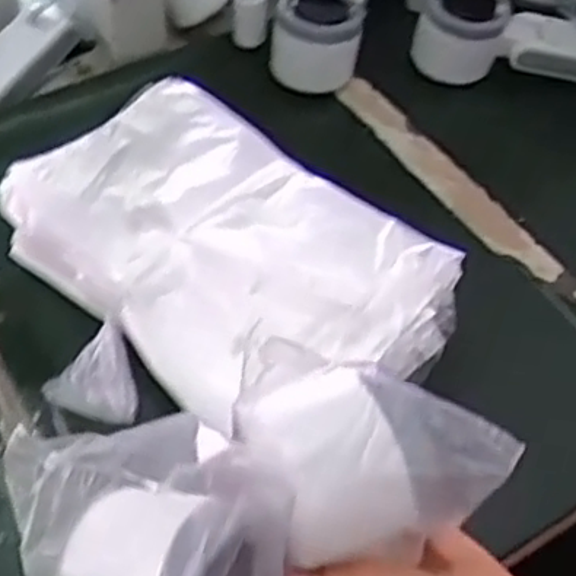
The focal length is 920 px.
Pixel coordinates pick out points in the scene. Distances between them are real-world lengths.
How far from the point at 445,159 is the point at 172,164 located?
0.188 metres

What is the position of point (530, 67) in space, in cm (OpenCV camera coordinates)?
(16.8, -15.4, 65.1)

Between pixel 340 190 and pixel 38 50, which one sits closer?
pixel 340 190

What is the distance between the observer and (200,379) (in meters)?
0.459

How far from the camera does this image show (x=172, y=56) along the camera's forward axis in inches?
25.13

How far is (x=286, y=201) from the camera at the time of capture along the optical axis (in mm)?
519

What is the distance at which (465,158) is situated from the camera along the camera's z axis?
62.2 centimetres

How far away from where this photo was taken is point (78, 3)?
2.113 feet

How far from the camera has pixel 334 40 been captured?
0.610 metres

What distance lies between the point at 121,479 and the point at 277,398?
0.060 m

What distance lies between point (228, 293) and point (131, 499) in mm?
199

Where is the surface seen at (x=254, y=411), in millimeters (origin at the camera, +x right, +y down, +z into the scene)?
(-12, 42, 316)

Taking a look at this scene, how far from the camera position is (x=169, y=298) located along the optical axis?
1.560 feet

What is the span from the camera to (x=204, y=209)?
0.509m

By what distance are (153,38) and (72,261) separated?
214 millimetres

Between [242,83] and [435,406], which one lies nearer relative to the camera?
[435,406]

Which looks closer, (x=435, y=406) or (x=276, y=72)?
(x=435, y=406)

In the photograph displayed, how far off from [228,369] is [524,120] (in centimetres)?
31.0

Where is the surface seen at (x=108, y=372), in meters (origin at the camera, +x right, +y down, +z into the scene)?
(-0.093, 0.044, 0.477)

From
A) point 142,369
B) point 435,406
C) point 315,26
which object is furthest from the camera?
point 315,26

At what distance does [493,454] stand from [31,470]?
0.486 feet

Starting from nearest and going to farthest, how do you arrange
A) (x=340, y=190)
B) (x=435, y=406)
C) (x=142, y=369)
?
(x=435, y=406)
(x=142, y=369)
(x=340, y=190)

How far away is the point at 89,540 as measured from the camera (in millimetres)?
281
